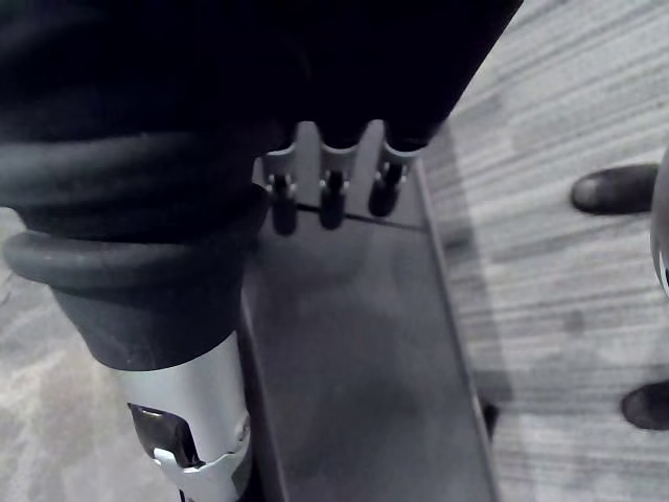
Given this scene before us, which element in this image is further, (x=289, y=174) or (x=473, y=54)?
(x=289, y=174)

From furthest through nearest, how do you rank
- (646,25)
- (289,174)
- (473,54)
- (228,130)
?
(646,25) > (289,174) > (473,54) > (228,130)

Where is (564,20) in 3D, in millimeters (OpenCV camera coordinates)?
(364, -368, 473)

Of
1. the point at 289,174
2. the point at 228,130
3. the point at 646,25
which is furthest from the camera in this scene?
the point at 646,25

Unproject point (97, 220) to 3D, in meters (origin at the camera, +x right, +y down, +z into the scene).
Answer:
(-0.035, -0.006, 0.048)

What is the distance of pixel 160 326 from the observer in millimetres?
62

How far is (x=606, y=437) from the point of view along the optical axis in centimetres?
49.6

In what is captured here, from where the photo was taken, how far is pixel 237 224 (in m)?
0.07

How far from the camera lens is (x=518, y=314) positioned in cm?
54.8

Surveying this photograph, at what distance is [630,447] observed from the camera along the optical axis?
0.48 m

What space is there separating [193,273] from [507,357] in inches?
24.96

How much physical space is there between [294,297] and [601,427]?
23.88 inches

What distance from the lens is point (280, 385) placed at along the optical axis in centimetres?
16.8

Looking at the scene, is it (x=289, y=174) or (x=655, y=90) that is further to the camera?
(x=655, y=90)

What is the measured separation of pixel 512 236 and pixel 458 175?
144 millimetres

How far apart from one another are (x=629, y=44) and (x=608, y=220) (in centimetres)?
24.9

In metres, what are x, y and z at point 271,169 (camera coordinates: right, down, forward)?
(-0.022, -0.038, 0.129)

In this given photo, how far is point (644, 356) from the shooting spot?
0.47 metres

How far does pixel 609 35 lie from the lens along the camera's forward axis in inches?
17.57

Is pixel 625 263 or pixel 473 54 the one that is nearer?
pixel 473 54

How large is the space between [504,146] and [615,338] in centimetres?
34.9

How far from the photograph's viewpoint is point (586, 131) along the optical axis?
1.563ft

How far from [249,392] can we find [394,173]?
0.13 meters
